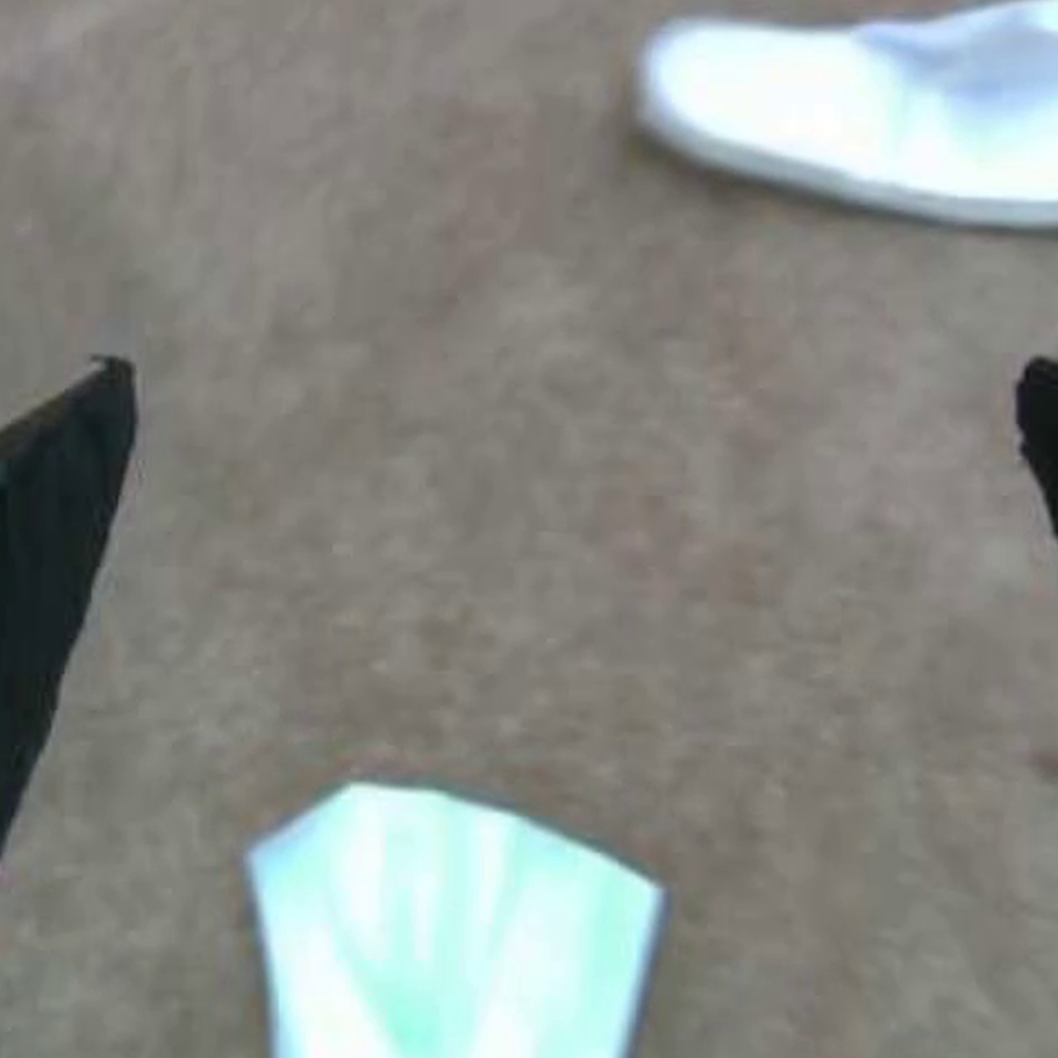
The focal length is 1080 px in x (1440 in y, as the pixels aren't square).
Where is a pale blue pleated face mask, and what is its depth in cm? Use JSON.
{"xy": [451, 949], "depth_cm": 33.0}
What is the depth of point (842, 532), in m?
0.404
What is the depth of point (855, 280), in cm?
45.9
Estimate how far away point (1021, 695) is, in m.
0.368
